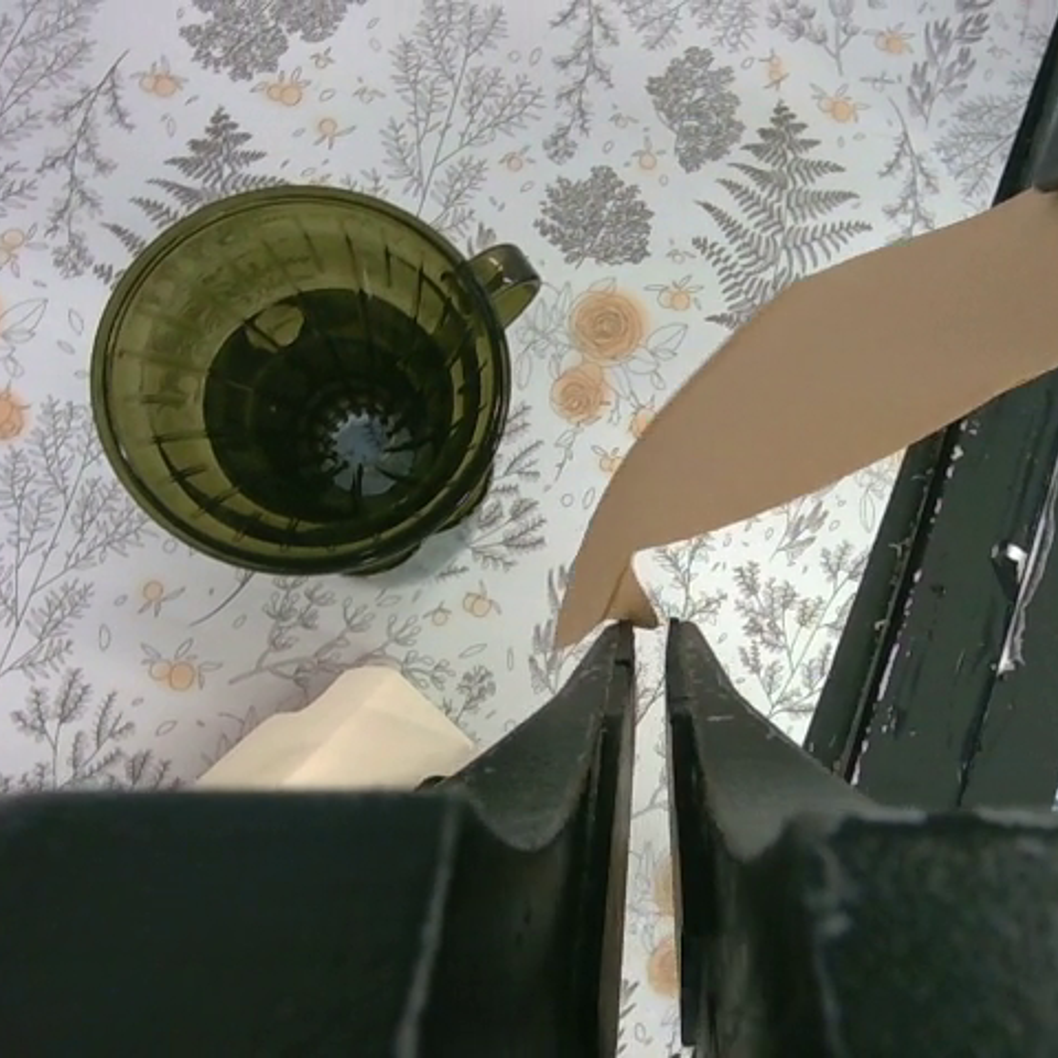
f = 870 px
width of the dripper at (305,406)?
10.6 cm.
